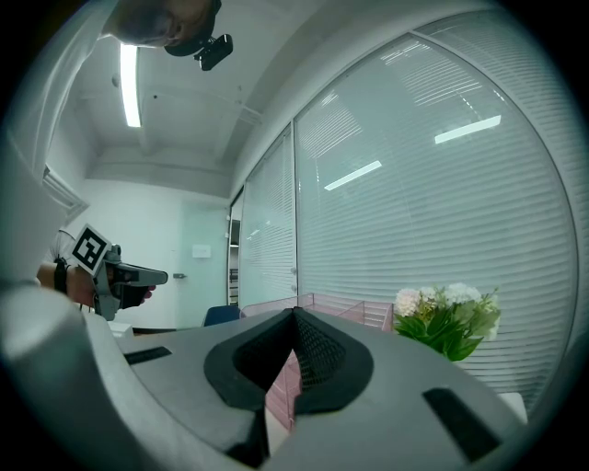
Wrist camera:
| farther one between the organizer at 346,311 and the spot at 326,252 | The spot at 326,252 |
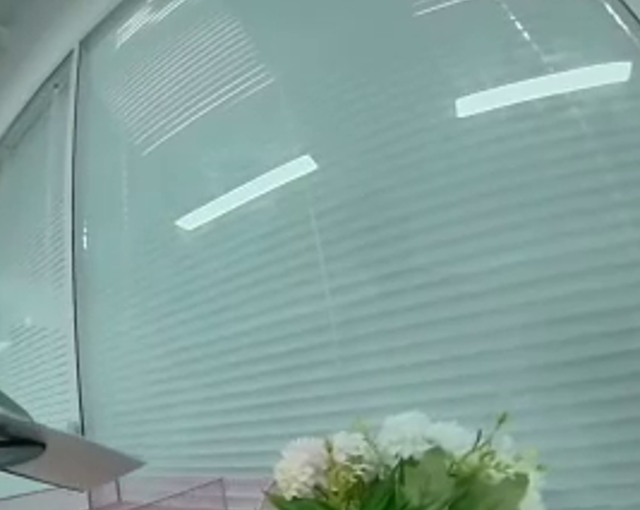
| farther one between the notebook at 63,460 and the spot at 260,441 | The spot at 260,441 |
